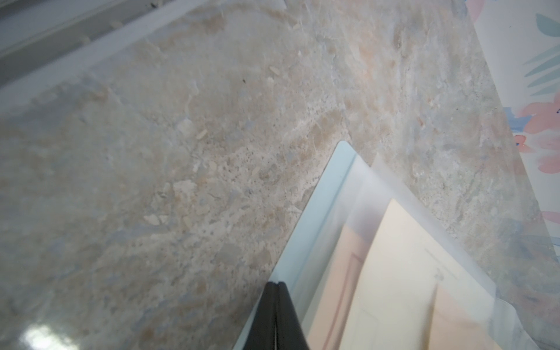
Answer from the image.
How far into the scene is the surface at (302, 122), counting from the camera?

The depth of the surface at (302, 122) is 11.5 centimetres.

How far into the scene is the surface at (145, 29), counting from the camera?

The depth of the surface at (145, 29) is 8.4 centimetres.

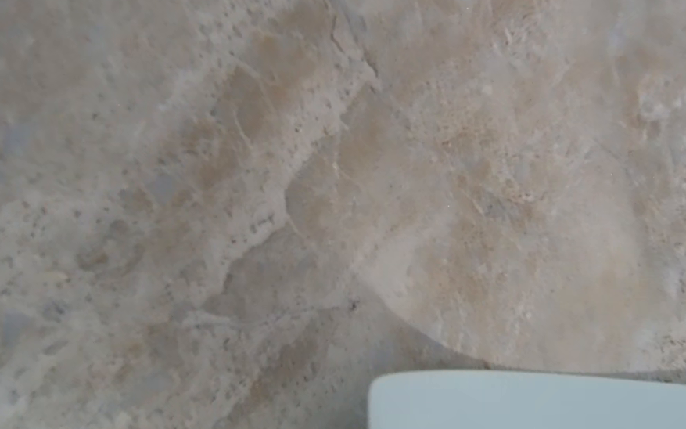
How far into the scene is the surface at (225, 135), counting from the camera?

The depth of the surface at (225, 135) is 11.2 centimetres.

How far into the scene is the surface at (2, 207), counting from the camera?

The depth of the surface at (2, 207) is 10.4 centimetres.

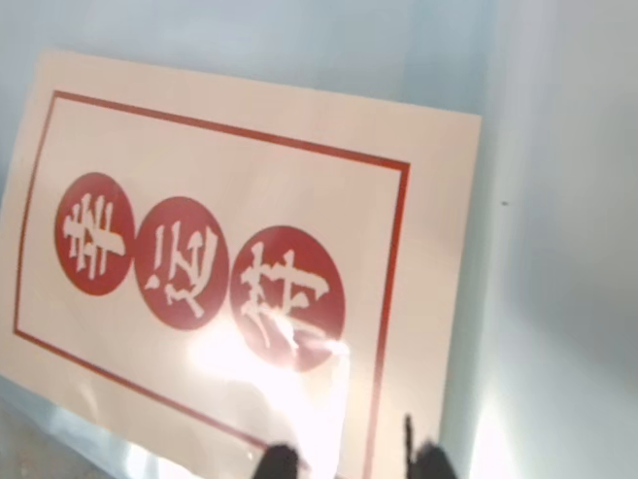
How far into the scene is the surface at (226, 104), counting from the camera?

The depth of the surface at (226, 104) is 16.3 centimetres.

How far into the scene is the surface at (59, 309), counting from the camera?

The depth of the surface at (59, 309) is 19.4 centimetres.

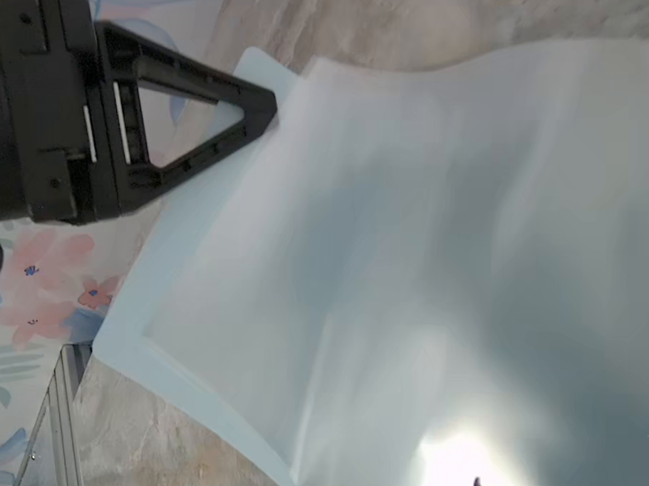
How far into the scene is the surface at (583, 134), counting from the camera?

The depth of the surface at (583, 134) is 14.2 centimetres.

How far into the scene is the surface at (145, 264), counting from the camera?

The depth of the surface at (145, 264) is 19.9 centimetres.

